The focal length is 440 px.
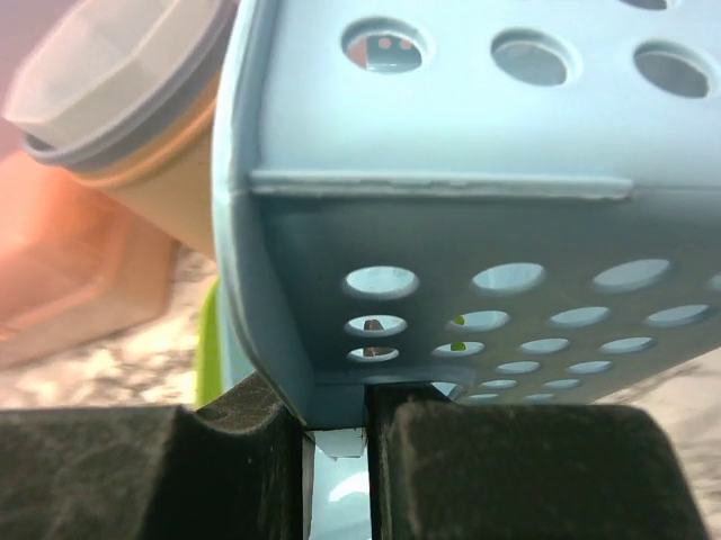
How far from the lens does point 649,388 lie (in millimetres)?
349

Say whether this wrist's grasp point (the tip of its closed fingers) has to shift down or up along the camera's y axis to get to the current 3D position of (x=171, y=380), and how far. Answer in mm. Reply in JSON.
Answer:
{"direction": "down", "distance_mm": 120}

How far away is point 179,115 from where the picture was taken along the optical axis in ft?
1.160

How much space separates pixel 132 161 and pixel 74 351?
46.0 cm

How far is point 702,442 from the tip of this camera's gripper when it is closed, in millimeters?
324

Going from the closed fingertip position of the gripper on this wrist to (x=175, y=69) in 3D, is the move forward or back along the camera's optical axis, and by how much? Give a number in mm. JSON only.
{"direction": "forward", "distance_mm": 183}

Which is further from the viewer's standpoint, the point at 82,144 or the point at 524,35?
the point at 82,144

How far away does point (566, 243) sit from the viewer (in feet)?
0.178

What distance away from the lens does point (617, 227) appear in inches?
2.05

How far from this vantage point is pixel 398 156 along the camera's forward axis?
0.046 metres

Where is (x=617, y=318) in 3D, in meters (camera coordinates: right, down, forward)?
(0.044, 0.008, 0.076)

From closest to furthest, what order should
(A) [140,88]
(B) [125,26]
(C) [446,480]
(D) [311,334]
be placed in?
(C) [446,480] → (D) [311,334] → (A) [140,88] → (B) [125,26]

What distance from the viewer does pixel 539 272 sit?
0.197 ft

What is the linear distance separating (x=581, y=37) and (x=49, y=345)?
800mm

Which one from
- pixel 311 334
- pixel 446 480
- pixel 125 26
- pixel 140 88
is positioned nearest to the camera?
pixel 446 480

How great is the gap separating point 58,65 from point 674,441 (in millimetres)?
652

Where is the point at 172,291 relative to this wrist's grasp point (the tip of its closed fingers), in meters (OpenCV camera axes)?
(-0.275, 0.008, 0.498)

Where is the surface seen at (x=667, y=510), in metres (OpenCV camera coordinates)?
(0.020, 0.016, 0.029)

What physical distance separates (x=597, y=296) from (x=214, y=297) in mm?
467

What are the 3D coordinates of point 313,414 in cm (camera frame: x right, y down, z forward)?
(-1.1, 3.1, 9.7)

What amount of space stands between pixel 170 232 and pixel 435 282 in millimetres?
471

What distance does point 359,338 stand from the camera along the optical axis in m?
0.079

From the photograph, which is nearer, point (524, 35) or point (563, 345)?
point (524, 35)

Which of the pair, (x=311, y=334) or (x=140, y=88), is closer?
(x=311, y=334)

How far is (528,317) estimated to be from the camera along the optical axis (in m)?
0.073

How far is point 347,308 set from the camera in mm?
67

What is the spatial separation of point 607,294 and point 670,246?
0.52 inches
